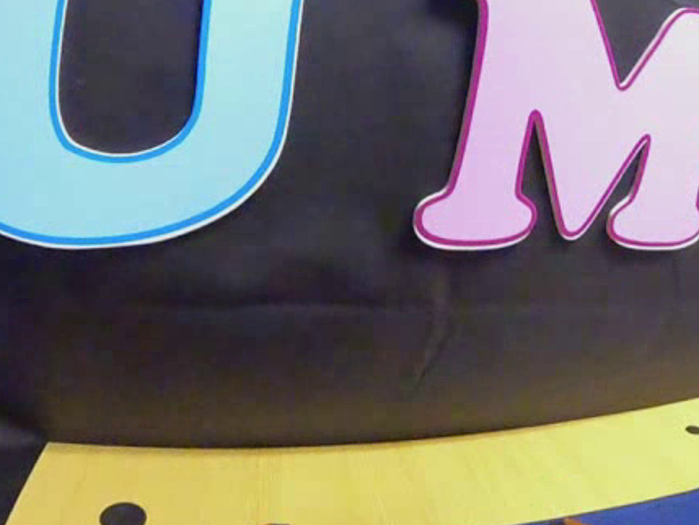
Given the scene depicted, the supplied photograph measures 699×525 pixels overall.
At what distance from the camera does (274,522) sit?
47.7cm

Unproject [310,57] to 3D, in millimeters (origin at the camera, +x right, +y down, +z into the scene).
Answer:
(-33, -172, 361)

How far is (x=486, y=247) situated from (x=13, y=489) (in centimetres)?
64.7

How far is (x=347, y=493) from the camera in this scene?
0.526 m

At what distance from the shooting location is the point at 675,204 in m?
0.480

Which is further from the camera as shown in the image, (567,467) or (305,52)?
(567,467)

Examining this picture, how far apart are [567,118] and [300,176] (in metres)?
0.239

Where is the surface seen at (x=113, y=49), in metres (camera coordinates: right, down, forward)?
(-0.176, -0.175, 0.324)

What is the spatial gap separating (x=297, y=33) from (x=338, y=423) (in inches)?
16.93

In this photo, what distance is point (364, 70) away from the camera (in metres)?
0.373

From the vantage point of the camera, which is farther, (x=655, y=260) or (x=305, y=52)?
(x=655, y=260)

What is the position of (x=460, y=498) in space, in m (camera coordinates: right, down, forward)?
(0.116, 0.296, 0.514)

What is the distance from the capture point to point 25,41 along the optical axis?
297mm

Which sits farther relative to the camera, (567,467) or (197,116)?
(567,467)

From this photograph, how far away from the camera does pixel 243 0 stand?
330 millimetres

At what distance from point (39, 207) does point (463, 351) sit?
0.421 meters

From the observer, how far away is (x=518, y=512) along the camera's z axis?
48.6cm

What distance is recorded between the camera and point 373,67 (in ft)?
1.226

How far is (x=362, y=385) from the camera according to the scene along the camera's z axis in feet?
1.679

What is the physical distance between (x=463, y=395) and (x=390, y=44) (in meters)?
0.411

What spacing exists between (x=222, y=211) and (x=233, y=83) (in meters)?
0.109
